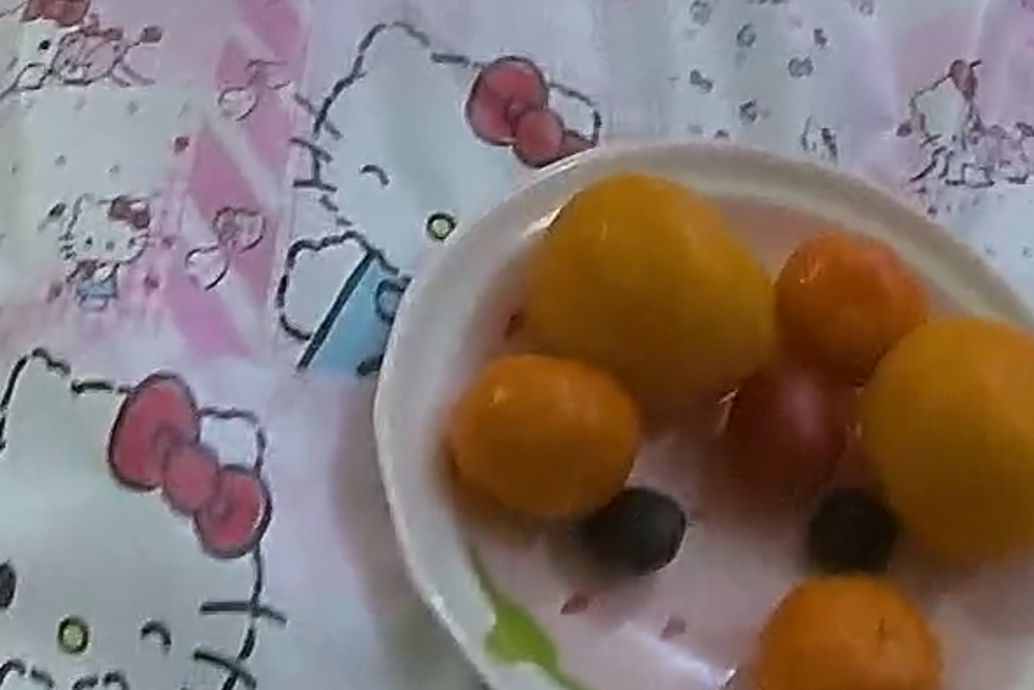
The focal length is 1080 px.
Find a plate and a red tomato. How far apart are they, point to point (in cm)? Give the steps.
Plate: pixel (620, 669), depth ≈ 24.9 cm
Red tomato: pixel (785, 432), depth ≈ 26.5 cm
Difference across the image ≈ 7.1 cm
Depth difference = 26.5 − 24.9 = 1.6 cm
Straight-line distance = √(difference across the image² + depth difference²) = √(7.1² + 1.6²) = 7.3 cm
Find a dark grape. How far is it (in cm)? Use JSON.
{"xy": [639, 527], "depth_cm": 25.5}
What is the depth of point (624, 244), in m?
0.250
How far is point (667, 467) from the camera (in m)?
0.281
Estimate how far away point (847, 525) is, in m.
0.264
